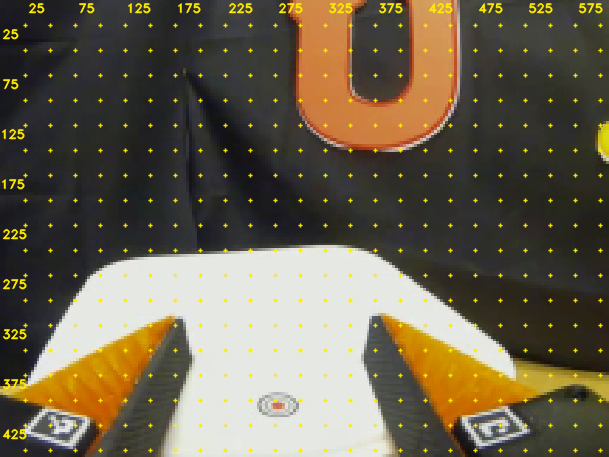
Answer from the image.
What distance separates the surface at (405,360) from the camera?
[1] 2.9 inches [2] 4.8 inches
[2]
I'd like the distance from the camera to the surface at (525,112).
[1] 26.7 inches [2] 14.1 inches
[2]
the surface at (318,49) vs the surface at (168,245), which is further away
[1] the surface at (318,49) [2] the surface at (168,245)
[2]
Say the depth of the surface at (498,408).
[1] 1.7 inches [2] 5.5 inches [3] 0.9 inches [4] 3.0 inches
[4]
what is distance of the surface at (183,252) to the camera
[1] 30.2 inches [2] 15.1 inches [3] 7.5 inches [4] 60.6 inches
[1]
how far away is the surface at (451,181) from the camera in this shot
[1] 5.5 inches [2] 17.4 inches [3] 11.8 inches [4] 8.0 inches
[2]
